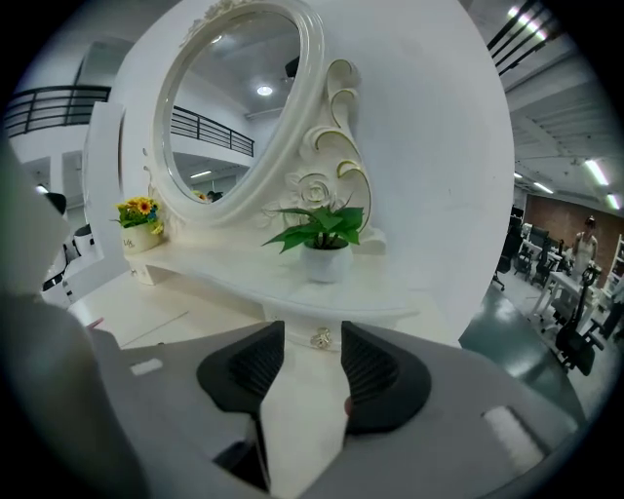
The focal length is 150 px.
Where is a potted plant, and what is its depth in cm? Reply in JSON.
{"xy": [328, 231], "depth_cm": 12.9}
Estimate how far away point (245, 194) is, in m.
0.239
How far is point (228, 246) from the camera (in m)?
0.298
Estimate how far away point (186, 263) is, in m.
0.220
